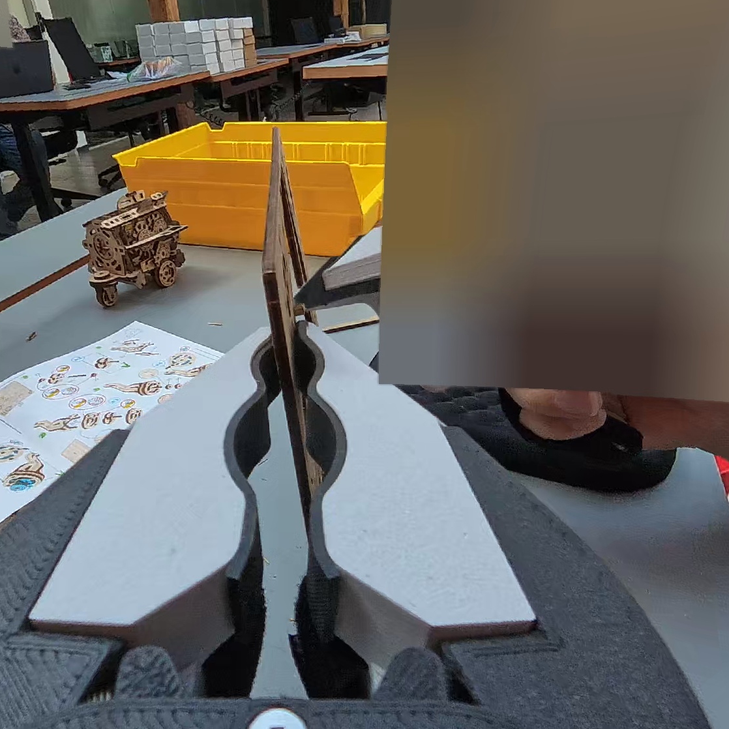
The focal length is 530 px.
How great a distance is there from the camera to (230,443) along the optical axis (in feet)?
0.294

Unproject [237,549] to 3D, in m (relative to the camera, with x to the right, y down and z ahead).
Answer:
(-0.019, 0.026, 0.071)

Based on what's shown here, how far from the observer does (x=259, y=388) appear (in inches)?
4.10

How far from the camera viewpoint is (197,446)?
88mm

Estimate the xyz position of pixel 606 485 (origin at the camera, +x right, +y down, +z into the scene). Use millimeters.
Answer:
(123, 65, 297)

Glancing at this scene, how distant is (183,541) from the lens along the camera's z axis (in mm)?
71

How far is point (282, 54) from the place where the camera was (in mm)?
4202

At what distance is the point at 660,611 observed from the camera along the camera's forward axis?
0.243 meters

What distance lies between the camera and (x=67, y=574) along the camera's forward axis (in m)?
0.064

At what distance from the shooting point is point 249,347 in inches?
4.62

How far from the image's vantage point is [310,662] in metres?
0.212

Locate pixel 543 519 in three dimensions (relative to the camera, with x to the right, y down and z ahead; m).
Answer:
(0.025, 0.023, 0.082)
